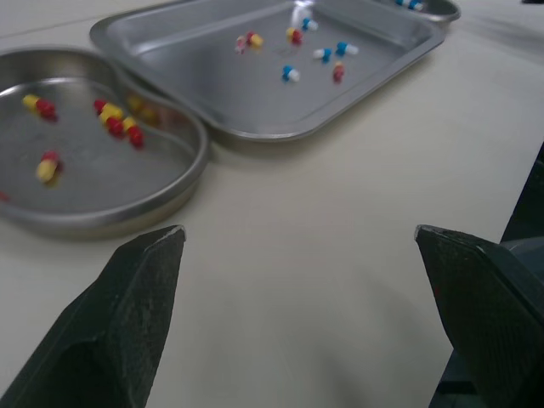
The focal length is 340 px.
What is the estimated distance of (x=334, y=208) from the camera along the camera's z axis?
0.20 m

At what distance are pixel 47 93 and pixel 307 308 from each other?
9.34 inches

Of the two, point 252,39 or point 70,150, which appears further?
point 252,39

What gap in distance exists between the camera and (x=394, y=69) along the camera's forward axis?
280mm

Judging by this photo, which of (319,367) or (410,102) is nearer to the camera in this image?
(319,367)

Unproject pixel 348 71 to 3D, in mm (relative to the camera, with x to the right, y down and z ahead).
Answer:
(72, -129, 320)

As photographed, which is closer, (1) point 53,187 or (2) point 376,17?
(1) point 53,187

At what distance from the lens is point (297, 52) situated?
0.34 metres

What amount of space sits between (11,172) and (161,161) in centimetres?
8.4

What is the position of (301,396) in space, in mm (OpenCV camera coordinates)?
(11, 75, 131)

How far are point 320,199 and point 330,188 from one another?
0.01 metres

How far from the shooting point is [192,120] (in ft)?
0.65

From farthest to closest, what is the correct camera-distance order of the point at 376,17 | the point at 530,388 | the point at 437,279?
the point at 376,17 → the point at 437,279 → the point at 530,388

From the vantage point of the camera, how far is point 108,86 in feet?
0.80

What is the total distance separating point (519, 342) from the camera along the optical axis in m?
0.06

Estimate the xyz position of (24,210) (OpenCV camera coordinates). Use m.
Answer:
(-0.112, 0.002, 0.149)

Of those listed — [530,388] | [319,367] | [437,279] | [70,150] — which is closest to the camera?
[530,388]

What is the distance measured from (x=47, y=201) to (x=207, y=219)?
88 millimetres

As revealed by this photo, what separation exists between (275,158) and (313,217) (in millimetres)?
53

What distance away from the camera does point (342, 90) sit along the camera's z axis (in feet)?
0.96

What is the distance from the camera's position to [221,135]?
222mm

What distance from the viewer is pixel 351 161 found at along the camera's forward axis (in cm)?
23.1

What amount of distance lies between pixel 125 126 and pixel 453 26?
43.8 cm
